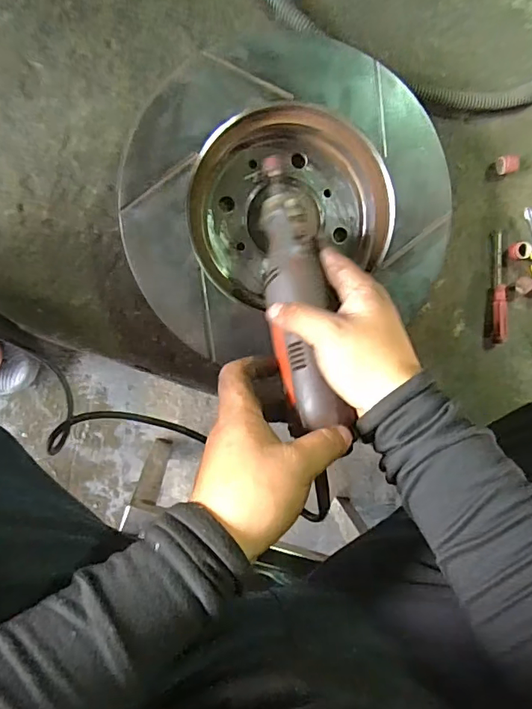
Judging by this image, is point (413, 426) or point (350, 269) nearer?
point (413, 426)

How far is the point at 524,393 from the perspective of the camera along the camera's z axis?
46.3cm

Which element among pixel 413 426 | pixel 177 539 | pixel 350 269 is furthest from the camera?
pixel 350 269

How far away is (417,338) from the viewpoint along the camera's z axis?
0.449m

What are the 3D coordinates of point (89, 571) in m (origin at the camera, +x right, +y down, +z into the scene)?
(-0.084, 0.103, 0.230)

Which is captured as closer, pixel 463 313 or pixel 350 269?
pixel 350 269

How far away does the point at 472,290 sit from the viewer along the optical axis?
449mm

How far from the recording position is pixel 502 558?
257 millimetres

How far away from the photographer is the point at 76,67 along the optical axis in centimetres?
37.7

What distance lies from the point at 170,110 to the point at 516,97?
30.1 cm

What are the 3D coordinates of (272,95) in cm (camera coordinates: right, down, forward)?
(0.5, -19.2, 35.7)

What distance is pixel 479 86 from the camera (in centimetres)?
42.2

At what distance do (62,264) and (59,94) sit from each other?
0.431 ft

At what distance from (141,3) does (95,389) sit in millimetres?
433

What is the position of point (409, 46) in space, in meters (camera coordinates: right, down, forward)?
(0.122, -0.261, 0.410)

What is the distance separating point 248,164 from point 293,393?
0.209 meters

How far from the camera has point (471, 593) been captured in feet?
0.876

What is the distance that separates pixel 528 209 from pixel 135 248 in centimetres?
34.3

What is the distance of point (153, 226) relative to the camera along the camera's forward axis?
35.9 centimetres

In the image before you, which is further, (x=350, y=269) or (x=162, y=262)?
(x=162, y=262)

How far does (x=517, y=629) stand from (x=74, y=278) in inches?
15.06

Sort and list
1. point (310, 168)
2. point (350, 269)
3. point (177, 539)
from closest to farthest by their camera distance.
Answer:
point (177, 539) → point (350, 269) → point (310, 168)

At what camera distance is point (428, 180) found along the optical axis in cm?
38.0
